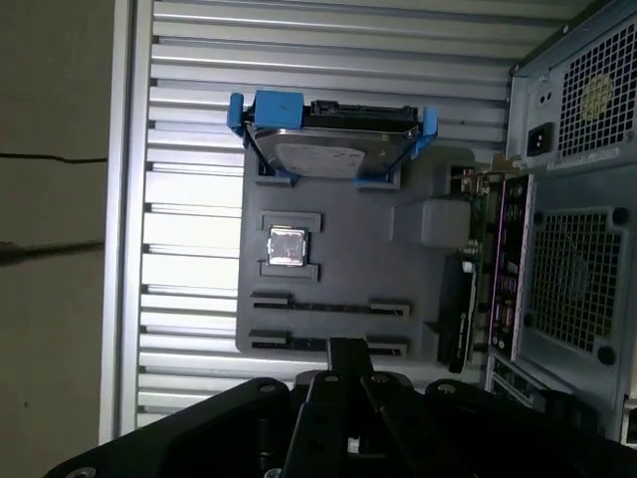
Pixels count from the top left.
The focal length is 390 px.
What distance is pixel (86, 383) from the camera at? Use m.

Depth: 1.181 m.

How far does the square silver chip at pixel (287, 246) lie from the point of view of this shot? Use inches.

14.1 in from the camera.

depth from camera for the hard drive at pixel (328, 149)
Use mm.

Somewhere near 256 mm.

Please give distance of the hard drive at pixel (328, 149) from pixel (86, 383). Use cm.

Roughly 126.6 cm.

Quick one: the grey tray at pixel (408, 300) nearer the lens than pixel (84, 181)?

yes

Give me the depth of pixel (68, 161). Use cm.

The depth is 113.8 cm.

